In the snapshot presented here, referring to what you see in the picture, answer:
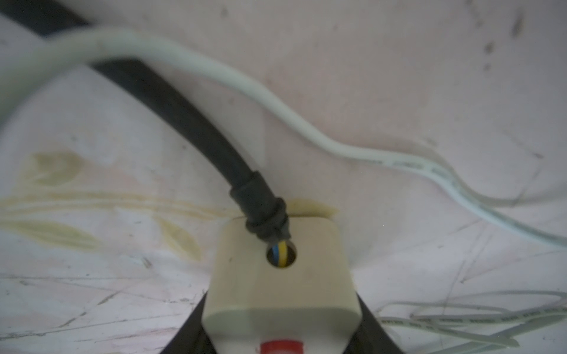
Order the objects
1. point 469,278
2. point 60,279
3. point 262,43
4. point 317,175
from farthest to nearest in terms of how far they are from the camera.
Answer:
1. point 469,278
2. point 60,279
3. point 317,175
4. point 262,43

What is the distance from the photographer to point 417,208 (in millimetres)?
79

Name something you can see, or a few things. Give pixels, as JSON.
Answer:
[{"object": "black cord", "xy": [190, 122]}]

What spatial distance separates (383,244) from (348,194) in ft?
0.131

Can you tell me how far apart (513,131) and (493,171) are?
14 millimetres

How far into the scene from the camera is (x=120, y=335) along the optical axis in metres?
0.140

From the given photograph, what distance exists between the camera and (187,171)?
0.061m

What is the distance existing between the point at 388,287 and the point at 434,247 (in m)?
0.041

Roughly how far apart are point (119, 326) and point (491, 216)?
0.214 metres

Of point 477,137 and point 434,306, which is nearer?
point 477,137

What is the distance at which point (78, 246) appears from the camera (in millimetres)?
82

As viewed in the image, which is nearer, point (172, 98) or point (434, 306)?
point (172, 98)

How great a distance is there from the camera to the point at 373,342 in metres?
0.067

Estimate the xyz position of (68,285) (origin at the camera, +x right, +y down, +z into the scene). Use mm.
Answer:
(-105, 52, 98)

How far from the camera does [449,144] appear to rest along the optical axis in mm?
62

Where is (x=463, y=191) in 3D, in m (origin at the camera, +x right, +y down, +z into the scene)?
(0.066, 0.006, 0.072)

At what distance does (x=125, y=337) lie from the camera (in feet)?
0.469

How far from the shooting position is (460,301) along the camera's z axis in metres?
0.138
